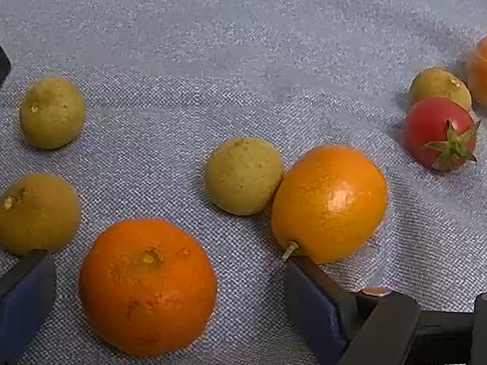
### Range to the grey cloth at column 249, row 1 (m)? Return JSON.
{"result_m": 0.271}

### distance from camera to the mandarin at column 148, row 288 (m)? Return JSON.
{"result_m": 0.127}

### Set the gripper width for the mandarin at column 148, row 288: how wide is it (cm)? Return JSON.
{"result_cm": 3.5}

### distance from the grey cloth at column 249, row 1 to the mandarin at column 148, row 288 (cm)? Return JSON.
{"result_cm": 18.4}

